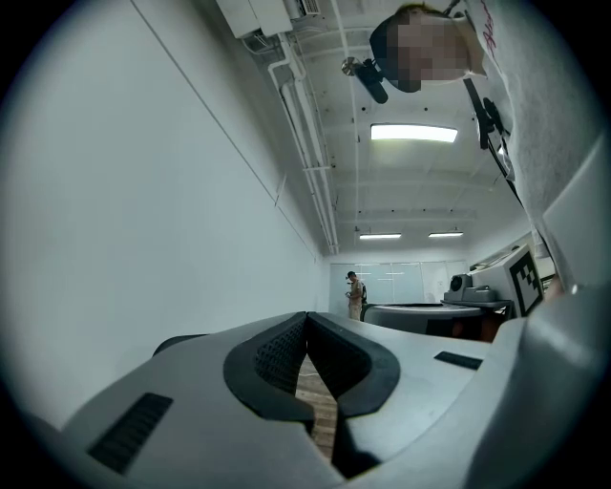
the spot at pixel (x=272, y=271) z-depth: 159.2 cm
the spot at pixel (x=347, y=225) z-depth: 462.6 cm
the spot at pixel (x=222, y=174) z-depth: 91.2 cm
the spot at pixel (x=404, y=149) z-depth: 213.0 cm
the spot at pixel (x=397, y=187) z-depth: 299.0 cm
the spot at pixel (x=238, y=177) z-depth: 107.0 cm
